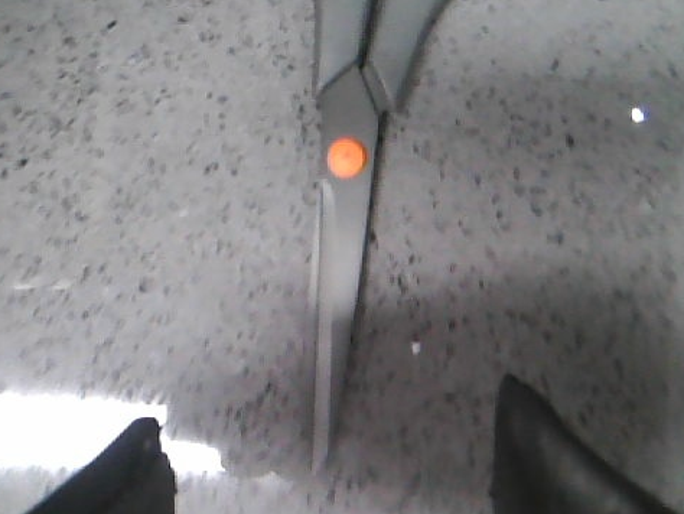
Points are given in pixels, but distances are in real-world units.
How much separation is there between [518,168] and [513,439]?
0.105 m

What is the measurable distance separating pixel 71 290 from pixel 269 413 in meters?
0.063

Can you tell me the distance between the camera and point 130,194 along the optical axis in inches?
7.58

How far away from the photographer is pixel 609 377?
19.2 cm

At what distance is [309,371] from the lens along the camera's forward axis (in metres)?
0.190

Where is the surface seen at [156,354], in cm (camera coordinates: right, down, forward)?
(-5.0, 2.6, 19.0)

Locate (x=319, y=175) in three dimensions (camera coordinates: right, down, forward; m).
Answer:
(-0.006, -0.022, 0.193)

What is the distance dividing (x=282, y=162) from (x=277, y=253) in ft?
0.082

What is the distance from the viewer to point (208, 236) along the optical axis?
0.192 metres

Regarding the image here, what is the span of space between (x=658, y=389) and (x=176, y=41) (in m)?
0.160

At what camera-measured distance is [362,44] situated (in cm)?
19.0

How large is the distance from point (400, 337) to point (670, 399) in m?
0.073

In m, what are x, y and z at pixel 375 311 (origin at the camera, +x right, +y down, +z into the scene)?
(0.009, 0.015, 0.192)

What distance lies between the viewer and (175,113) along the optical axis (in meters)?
0.194

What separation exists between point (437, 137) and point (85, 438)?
0.409 ft

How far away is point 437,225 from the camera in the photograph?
0.194m

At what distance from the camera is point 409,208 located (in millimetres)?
194

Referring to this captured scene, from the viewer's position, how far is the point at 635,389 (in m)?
0.192
